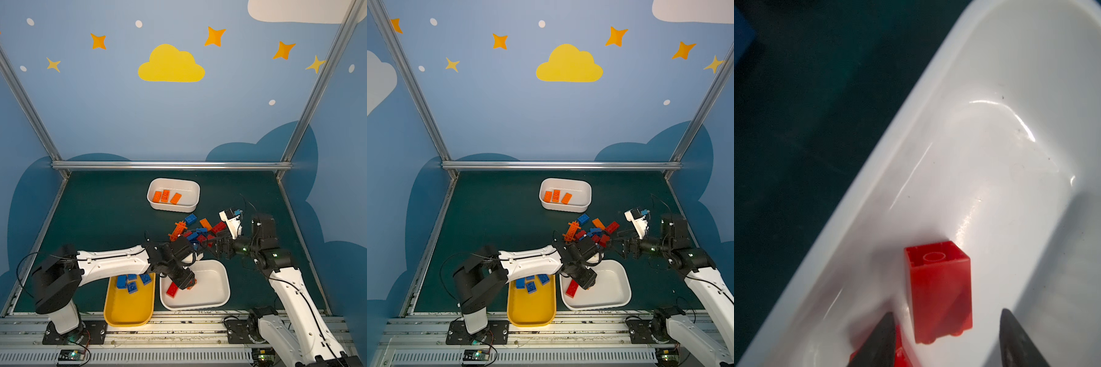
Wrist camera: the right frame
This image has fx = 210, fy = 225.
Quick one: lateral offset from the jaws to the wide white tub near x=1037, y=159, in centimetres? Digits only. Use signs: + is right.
6.8
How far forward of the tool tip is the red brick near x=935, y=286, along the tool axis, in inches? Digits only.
0.5
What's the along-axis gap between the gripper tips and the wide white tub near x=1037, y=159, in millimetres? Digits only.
81
